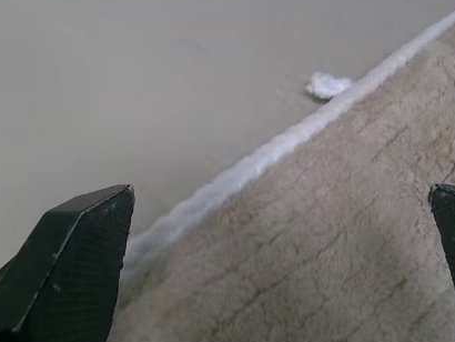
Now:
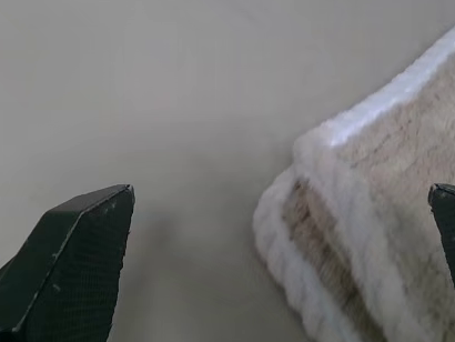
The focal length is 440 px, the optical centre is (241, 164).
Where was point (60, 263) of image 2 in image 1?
on the gripper
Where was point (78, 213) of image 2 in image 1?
on the gripper
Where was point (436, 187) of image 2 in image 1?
on the gripper
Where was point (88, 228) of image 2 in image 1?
on the gripper
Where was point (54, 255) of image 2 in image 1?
on the gripper
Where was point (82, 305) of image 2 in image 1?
on the gripper
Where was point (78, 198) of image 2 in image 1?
on the gripper
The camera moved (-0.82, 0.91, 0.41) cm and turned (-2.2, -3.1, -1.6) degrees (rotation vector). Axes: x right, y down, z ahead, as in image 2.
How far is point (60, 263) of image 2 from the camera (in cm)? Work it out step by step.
Same point in image 1: it moves with the camera, so can't triangulate
Estimated depth ≈ 6.5 cm
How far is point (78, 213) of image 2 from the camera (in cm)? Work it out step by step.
Same point in image 1: it moves with the camera, so can't triangulate
Estimated depth ≈ 7.4 cm
